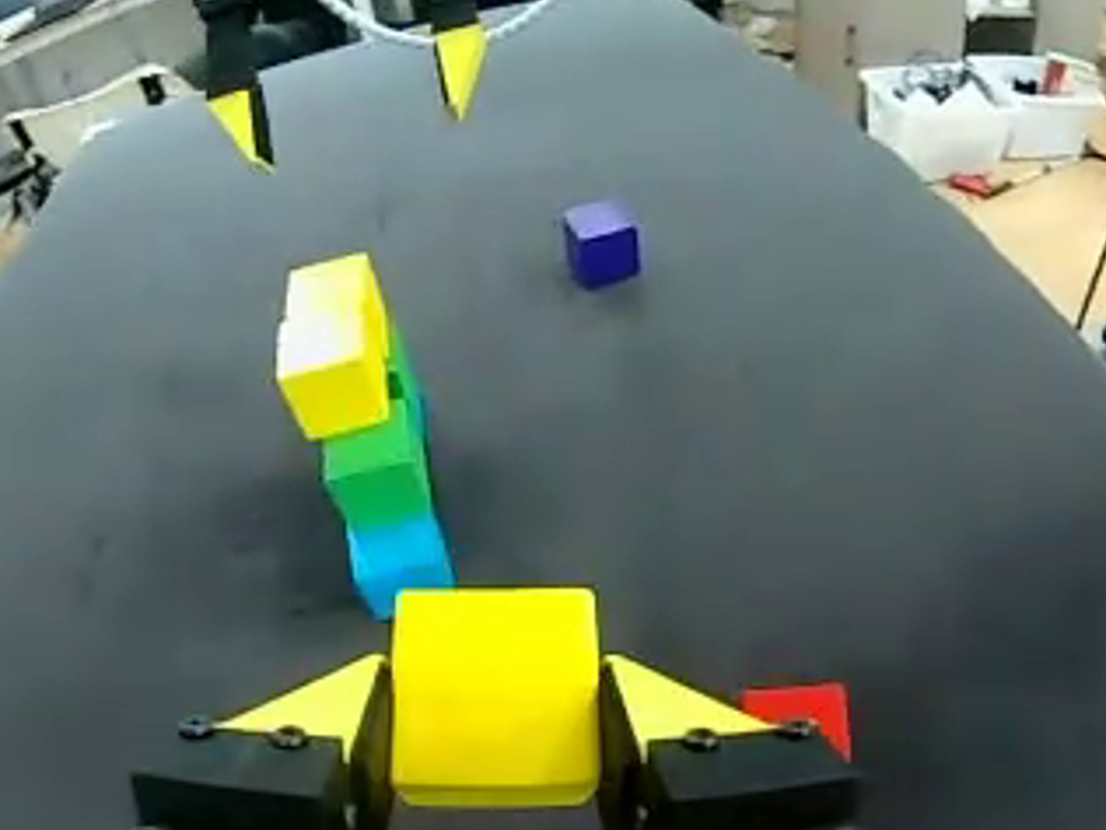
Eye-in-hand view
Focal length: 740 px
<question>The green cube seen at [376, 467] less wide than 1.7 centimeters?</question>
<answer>No</answer>
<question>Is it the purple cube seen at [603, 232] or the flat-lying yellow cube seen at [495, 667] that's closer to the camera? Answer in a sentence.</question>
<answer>Between the purple cube seen at [603, 232] and the flat-lying yellow cube seen at [495, 667], the one closer to the camera is the flat-lying yellow cube.</answer>
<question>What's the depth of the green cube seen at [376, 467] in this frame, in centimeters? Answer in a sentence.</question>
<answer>From the viewpoint of this photo, the green cube seen at [376, 467] is 23.5 centimeters away.</answer>
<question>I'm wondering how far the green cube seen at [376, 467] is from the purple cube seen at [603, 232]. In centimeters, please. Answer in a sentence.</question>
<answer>Measured in 3D, the distance from the purple cube seen at [603, 232] to the green cube seen at [376, 467] is 18.2 centimeters.</answer>
